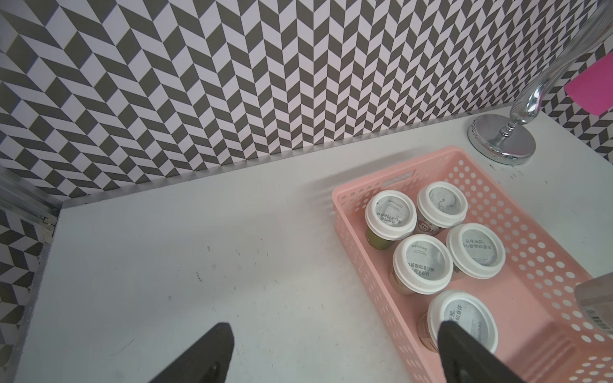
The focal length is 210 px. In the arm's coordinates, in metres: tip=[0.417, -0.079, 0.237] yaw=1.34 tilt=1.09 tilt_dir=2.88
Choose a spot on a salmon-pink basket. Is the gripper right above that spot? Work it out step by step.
Salmon-pink basket: pixel (552, 346)
Where the gripper would land: (312, 352)
Error right in the image ≈ 0.338 m
Error up in the image ≈ 0.005 m
Image right, in the arm's axes = (cos(yaw), sin(yaw)) = (cos(1.34), sin(1.34)) = (0.229, 0.973)
Image up, in the arm's axes = (-sin(yaw), cos(yaw)) = (-0.973, 0.229)
Move = error right × image right + error up × image up = 0.338 × (0.229, 0.973) + 0.005 × (-0.973, 0.229) = (0.073, 0.330) m
Goal = tip + move = (0.417, -0.079) + (0.073, 0.330) = (0.490, 0.251) m
Length of the move = √(0.073² + 0.330²) = 0.338 m
Lined up (within 0.02 m)? 0.338 ≥ 0.02, so no
